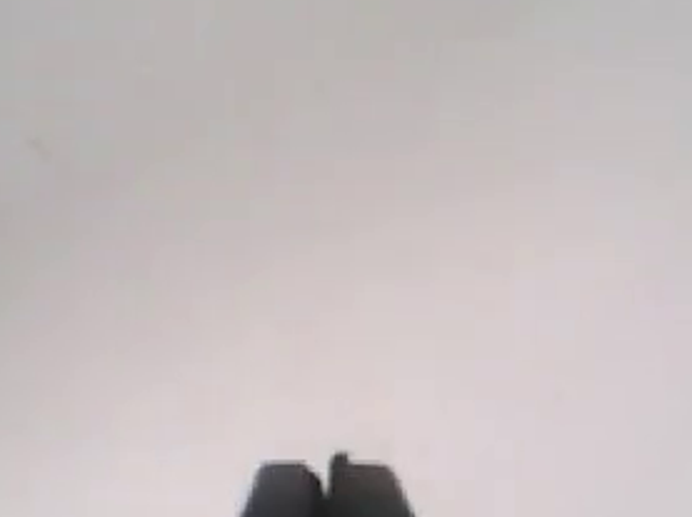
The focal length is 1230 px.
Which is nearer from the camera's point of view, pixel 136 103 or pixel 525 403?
pixel 525 403

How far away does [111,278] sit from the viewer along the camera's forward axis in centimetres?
48.6

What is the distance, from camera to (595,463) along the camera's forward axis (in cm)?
41.4

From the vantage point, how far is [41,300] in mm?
491

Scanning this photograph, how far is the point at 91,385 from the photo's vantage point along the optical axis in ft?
1.553

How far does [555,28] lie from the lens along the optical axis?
0.465 metres

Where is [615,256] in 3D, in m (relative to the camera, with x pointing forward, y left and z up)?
(0.433, -0.094, 0.001)

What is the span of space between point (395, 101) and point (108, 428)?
167 mm

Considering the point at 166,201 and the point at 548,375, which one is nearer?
the point at 548,375

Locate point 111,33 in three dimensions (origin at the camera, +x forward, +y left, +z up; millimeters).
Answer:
(523, 101, 97)

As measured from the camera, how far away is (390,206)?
1.516ft

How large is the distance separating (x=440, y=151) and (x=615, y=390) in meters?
0.110

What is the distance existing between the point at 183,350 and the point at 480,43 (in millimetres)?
164

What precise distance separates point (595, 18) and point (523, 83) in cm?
3.6

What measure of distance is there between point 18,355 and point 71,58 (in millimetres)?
131

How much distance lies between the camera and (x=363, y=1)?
1.615 ft

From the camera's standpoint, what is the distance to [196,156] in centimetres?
49.2

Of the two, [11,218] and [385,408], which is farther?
[11,218]

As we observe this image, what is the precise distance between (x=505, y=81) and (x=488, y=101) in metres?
0.010

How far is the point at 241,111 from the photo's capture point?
493 millimetres

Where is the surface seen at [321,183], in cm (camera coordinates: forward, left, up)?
(47.3, 1.0, 2.9)
